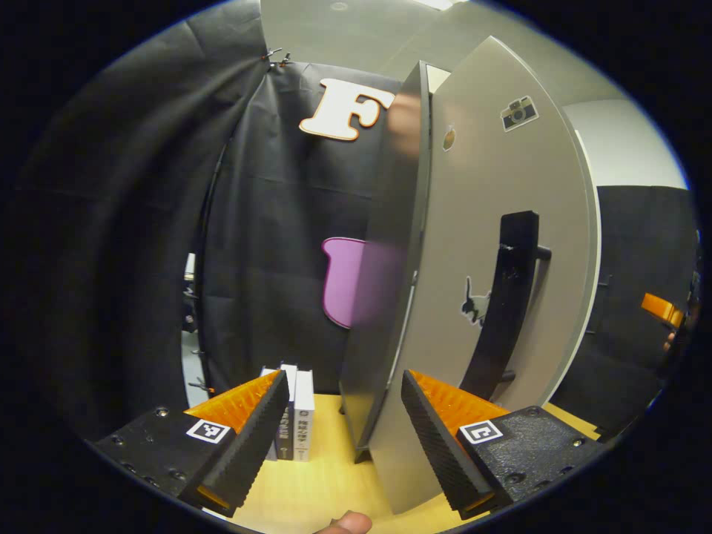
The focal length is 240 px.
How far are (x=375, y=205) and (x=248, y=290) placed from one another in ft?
1.335

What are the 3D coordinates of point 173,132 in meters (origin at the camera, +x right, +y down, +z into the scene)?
(-0.348, -0.300, 0.282)

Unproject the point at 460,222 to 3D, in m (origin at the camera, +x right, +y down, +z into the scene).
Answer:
(0.114, -0.056, 0.238)

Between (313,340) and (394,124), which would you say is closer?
(394,124)

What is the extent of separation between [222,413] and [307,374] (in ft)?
1.411

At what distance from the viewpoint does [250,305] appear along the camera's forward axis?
22.89 inches

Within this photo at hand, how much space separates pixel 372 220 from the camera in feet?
1.796

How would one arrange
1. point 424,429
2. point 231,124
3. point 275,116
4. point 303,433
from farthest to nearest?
point 275,116, point 231,124, point 303,433, point 424,429

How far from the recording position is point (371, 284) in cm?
46.4

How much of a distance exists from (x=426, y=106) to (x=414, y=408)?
458 millimetres

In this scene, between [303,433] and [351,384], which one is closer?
[303,433]

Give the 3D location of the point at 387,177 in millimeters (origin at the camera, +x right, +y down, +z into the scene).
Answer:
(69, -219, 477)

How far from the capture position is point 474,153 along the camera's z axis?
20.9 centimetres

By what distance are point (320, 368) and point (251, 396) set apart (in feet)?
2.060

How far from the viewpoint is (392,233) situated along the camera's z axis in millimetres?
388

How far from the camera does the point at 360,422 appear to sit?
13.91 inches

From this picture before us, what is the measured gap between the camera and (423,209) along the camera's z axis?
0.310 meters

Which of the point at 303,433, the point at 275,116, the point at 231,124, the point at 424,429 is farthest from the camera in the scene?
the point at 275,116

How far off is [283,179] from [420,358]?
565 mm

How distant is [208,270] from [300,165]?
0.390m

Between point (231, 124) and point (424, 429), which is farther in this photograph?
point (231, 124)

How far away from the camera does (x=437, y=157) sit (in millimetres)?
296

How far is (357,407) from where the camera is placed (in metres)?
0.389
